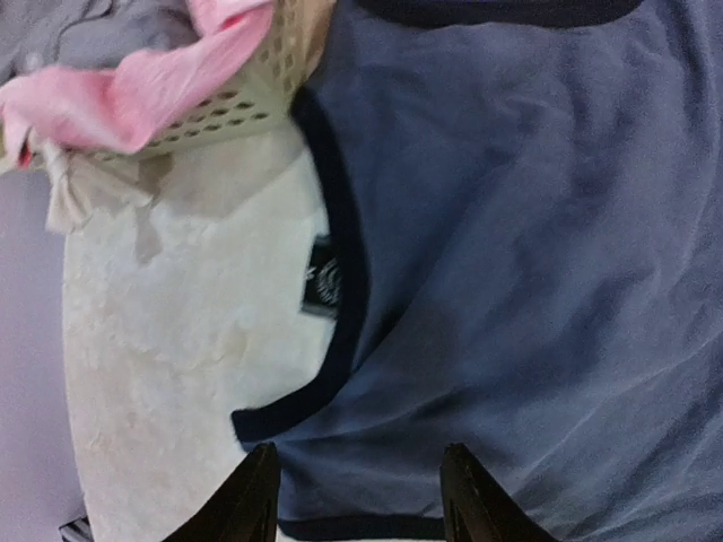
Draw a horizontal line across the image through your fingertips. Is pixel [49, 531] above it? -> No
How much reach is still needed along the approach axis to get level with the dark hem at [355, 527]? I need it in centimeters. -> 3.7 centimeters
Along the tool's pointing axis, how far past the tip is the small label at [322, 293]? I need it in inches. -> 4.2 inches
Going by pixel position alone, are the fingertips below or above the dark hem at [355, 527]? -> Above
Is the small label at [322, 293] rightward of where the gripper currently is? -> No
